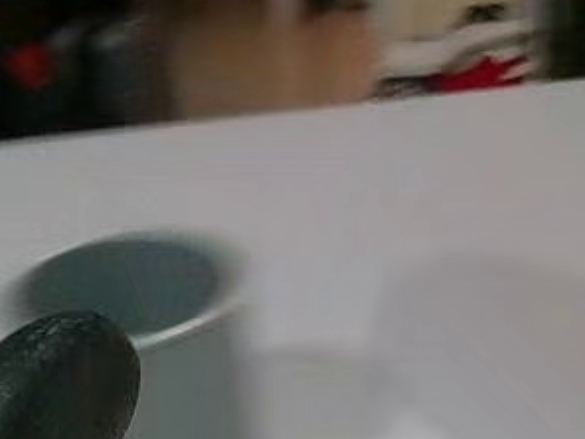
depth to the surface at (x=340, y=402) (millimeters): 323
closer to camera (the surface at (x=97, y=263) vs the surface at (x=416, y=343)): surface at (x=97, y=263)
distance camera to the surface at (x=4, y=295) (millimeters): 267
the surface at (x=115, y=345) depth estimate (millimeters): 99
